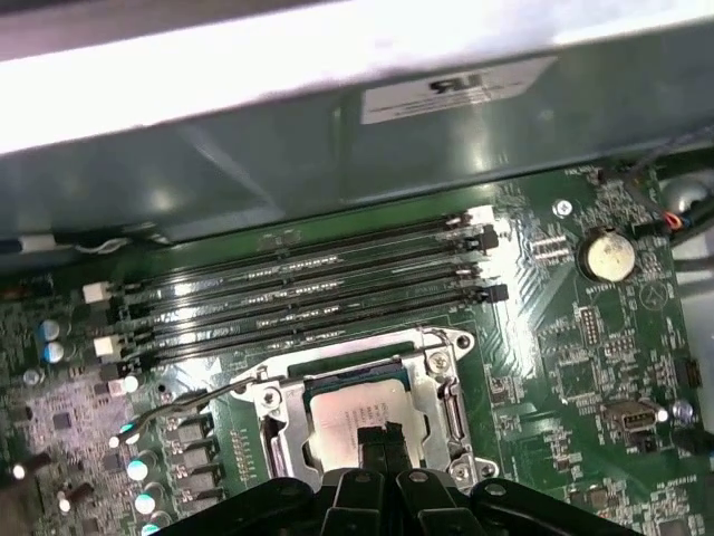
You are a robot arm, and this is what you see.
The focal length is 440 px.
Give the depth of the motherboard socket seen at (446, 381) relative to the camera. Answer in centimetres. approx. 18.0 cm
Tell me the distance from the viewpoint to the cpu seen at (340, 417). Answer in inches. approx. 6.9 in
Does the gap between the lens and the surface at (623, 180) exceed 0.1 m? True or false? true
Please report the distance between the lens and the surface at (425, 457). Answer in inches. approx. 7.0 in
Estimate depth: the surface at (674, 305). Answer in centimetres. approx. 18.7 cm
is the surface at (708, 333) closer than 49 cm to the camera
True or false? true
